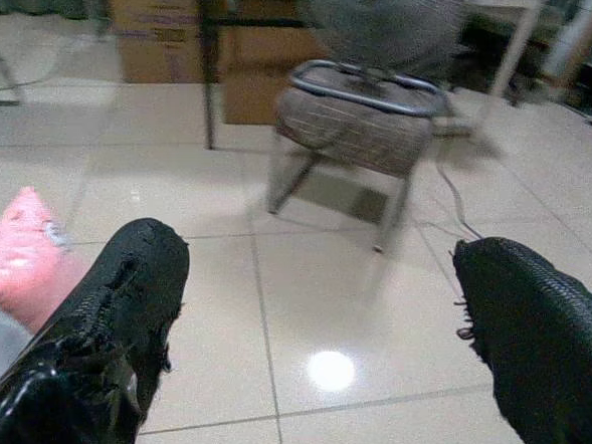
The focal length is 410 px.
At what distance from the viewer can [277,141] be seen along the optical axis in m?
1.092

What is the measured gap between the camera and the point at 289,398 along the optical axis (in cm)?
86.1

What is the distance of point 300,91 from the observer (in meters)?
1.020

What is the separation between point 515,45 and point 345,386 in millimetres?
1295

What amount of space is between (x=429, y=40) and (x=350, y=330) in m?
0.709

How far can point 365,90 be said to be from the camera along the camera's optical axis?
1057 mm

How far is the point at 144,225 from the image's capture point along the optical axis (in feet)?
0.317

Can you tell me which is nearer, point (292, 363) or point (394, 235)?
point (292, 363)

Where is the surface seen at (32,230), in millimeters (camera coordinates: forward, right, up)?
(721, -467, -15)

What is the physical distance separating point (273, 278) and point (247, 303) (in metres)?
0.104

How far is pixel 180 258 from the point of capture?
0.314 feet

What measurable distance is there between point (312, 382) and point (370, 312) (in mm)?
236

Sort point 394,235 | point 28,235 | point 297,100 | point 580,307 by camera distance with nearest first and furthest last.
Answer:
point 580,307 → point 28,235 → point 297,100 → point 394,235

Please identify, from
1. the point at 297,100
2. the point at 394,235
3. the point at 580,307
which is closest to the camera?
the point at 580,307

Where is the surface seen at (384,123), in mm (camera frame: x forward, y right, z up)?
(944, 205, 229)

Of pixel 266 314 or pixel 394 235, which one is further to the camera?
pixel 394 235

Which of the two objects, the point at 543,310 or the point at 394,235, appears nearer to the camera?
the point at 543,310

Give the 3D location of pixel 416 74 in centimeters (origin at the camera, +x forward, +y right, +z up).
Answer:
(110.8, 32.9, 40.2)

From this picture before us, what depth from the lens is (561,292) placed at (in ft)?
0.235

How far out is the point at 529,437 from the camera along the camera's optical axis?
0.080 meters

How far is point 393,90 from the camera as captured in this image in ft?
3.532

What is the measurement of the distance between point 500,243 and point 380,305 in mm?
996

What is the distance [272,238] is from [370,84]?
0.508 metres
